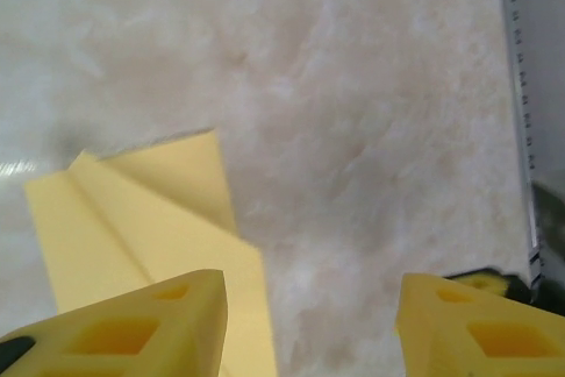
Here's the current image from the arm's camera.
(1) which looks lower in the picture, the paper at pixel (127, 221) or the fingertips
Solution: the fingertips
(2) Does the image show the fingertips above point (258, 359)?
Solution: yep
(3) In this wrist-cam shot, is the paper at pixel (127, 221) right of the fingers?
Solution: nope
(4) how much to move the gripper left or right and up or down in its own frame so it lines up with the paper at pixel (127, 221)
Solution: left: 0.088 meters; down: 0.063 meters
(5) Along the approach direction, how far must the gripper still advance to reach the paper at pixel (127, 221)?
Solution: 0.104 meters
